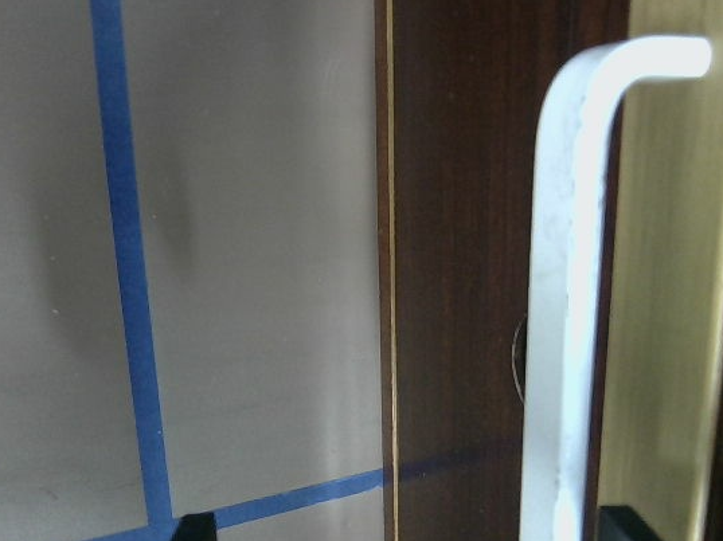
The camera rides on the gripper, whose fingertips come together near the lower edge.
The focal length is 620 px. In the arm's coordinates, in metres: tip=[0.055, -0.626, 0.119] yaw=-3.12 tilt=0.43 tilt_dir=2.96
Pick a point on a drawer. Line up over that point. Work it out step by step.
Drawer: pixel (458, 243)
Spot straight below the gripper: (268, 384)
Offset right in the picture ~ 0.055 m
Offset up in the picture ~ 0.064 m
Picture right, in the arm's axes = (cos(yaw), sin(yaw)) = (cos(-3.12), sin(-3.12)) = (-1.000, -0.022)
Picture up, in the arm's axes = (-sin(yaw), cos(yaw)) = (0.022, -1.000)
Move = offset right * picture right + offset up * picture up = 0.055 * (-1.000, -0.022) + 0.064 * (0.022, -1.000) = (-0.054, -0.065) m
New position = tip + move = (0.055, -0.626) + (-0.054, -0.065) = (0.001, -0.691) m
Length of the move = sqrt((-0.054)**2 + (-0.065)**2) = 0.085 m
Lined up to begin with (within 0.02 m)? 0.085 >= 0.02, so no
